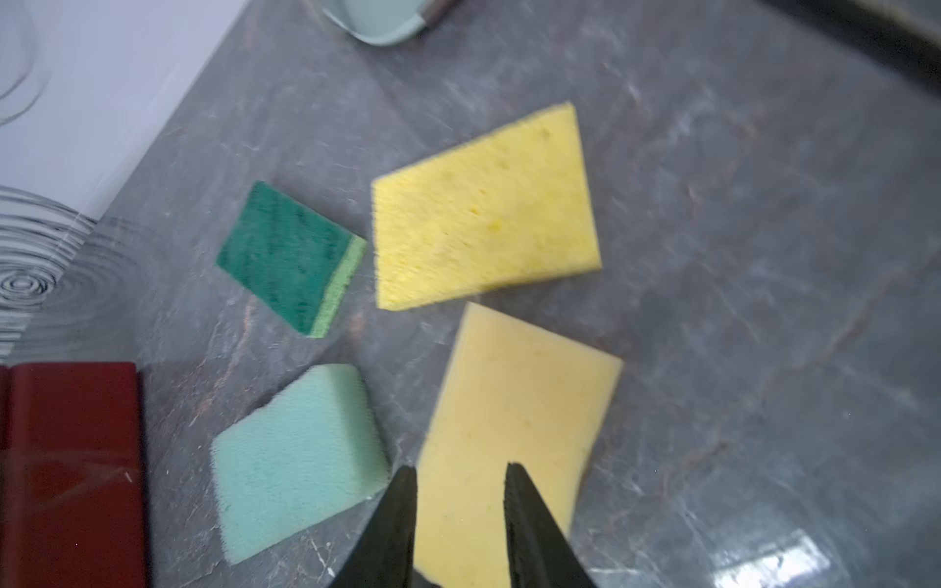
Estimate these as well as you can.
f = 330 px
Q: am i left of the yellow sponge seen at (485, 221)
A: yes
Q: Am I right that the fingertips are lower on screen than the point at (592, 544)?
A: no
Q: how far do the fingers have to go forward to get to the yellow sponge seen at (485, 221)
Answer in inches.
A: 4.2 in
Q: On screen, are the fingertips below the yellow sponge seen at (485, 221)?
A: yes
